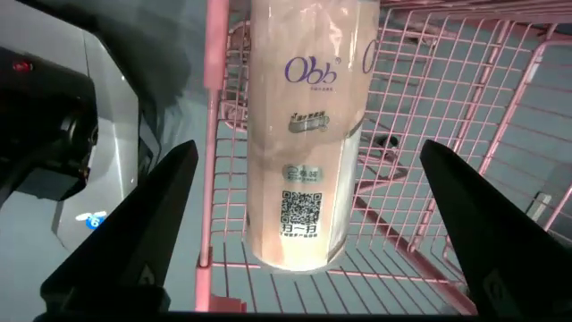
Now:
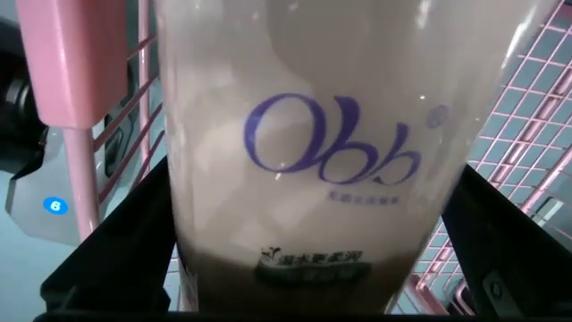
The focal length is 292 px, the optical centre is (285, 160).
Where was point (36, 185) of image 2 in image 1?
[80, 204]
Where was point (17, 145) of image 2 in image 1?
[60, 173]
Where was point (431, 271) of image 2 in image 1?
[417, 234]
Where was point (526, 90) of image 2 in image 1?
[456, 81]
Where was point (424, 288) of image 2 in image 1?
[414, 251]
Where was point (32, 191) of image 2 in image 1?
[76, 210]
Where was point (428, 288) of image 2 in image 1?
[418, 250]
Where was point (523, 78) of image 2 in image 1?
[451, 73]
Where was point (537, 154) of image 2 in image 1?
[478, 129]
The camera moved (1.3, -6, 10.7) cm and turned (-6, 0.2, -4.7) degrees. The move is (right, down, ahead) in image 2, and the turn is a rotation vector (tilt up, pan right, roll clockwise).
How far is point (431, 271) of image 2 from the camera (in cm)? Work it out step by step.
Same point in image 1: (417, 234)
Lens distortion: small
Without the rotation = (417, 234) rotated by (6, -0.2, 4.7) degrees = (408, 212)
Parallax in y = 212 - 271 = -59 px
Pixels from centre = 212 - 160 = 52 px
Depth = (focal length * move down - pixels from centre * move ahead) / parallax = (292 * (-6) - 52 * 10.7) / (-59) = (-1752 - 556.4) / (-59) = -2308.4 / (-59) = 39.1 cm
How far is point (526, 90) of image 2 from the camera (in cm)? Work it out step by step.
Same point in image 1: (456, 81)
Lens distortion: small
Without the rotation = (456, 81) rotated by (6, -0.2, 4.7) degrees = (467, 62)
Parallax in x = 467 - 526 = -59 px
Pixels from centre = 467 - 285 = 182 px
Depth = (focal length * move right - pixels from centre * move ahead) / parallax = (292 * 1.3 - 182 * 10.7) / (-59) = (379.6 - 1947.4) / (-59) = -1567.8 / (-59) = 26.6 cm
